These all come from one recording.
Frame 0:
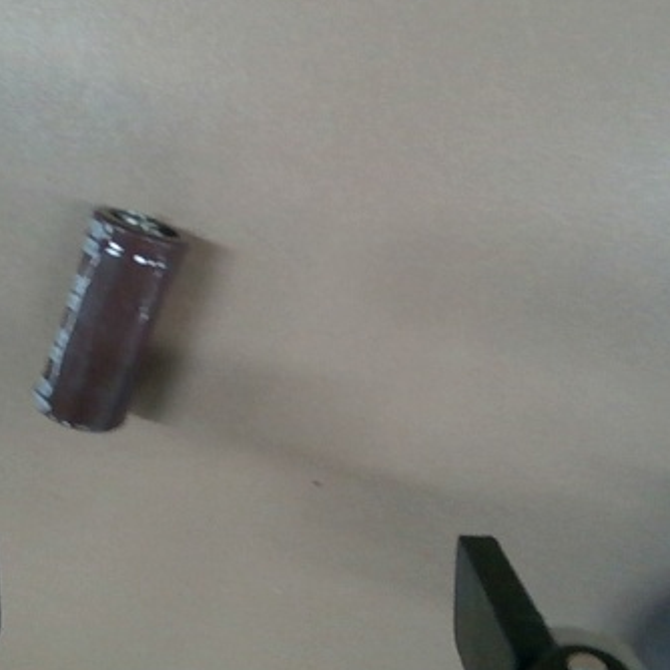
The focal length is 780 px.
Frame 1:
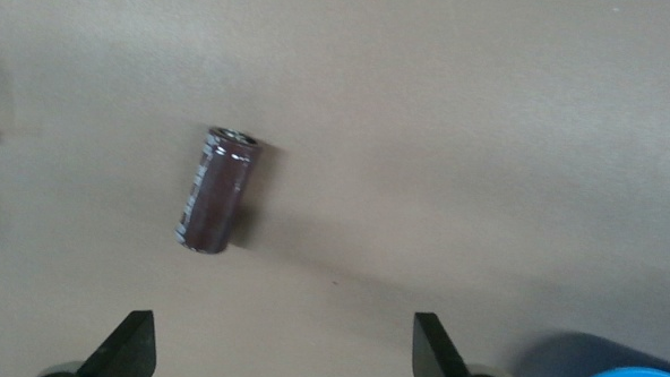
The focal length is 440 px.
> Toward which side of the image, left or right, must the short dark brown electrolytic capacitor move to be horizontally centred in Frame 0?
Right
